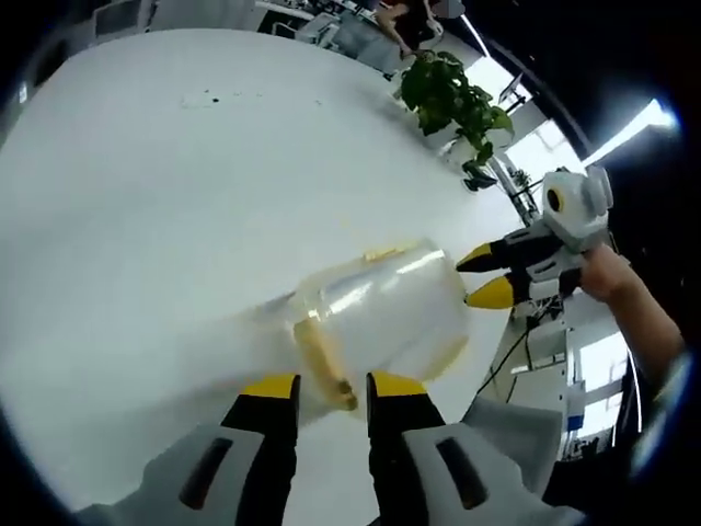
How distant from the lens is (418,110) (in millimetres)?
540

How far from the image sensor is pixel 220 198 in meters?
0.198

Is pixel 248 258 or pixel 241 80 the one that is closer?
pixel 248 258

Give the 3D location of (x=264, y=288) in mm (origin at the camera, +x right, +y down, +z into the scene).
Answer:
(-67, 20, 190)

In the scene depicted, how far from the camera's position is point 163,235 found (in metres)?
0.154

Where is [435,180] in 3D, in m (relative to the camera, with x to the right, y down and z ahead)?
(0.224, -0.206, 0.506)

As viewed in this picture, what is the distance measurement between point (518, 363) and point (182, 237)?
11.179 feet

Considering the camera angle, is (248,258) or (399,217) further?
(399,217)

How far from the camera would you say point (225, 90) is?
0.260 m

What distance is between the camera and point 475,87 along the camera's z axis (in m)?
0.411

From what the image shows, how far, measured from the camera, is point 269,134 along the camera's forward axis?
0.269m

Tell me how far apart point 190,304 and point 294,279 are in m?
0.096

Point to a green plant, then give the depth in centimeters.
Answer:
(449, 99), 43.1 centimeters

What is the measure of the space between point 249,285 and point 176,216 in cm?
9.5

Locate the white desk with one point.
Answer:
[164, 197]

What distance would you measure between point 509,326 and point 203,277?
3.200 meters

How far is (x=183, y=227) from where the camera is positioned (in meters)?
0.167

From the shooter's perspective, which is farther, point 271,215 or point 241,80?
point 241,80

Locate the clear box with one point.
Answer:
(378,318)

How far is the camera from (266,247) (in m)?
0.207

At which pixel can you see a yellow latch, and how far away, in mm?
[325, 367], 127 mm
